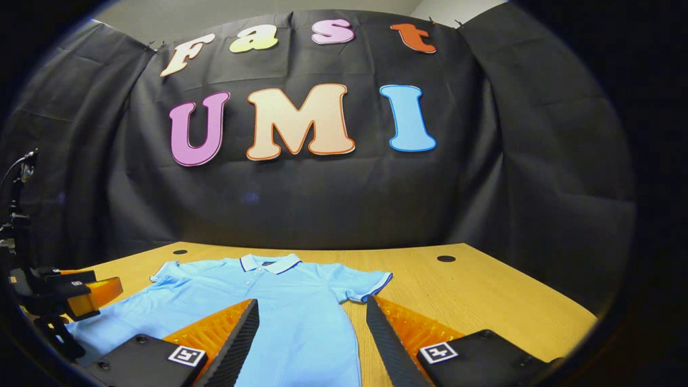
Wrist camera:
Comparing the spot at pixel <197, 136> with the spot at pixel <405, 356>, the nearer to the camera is the spot at pixel <405, 356>.
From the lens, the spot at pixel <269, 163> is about 67.8 centimeters away.
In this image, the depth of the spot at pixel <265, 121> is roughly 66.9 centimeters.
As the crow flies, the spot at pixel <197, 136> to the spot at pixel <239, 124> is 18.3 centimeters.
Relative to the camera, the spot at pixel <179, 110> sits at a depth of 64.0 centimeters.
